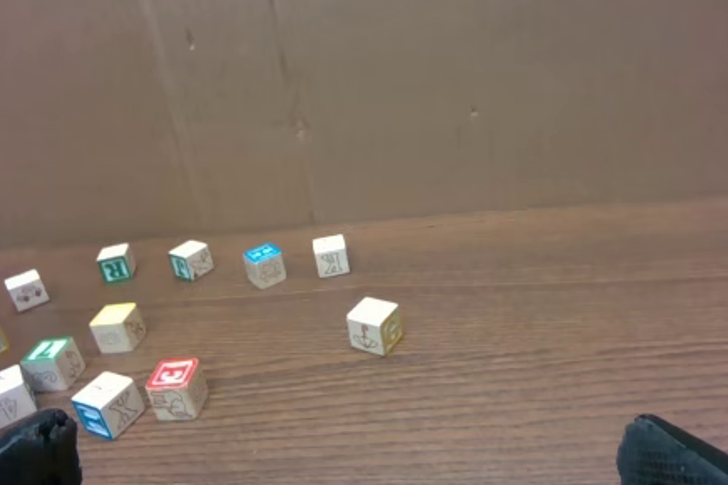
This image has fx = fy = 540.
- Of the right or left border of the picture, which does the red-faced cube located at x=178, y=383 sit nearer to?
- Left.
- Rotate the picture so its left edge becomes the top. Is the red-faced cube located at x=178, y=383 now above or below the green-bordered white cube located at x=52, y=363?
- Below.
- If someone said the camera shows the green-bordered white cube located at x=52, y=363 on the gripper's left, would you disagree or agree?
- Agree.
